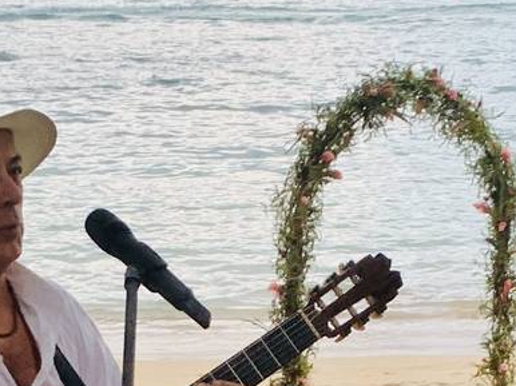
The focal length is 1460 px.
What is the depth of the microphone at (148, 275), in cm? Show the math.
Opposite edges: (88, 213), (209, 326)
True size parallel to the image plane ≈ 27.9 cm
Size in pixels = √((209 - 88)² + (326 - 213)²) = 166 px
Depth = focal length × true size / size in pixels = 1460 × 27.9 / 166 = 245.4 cm
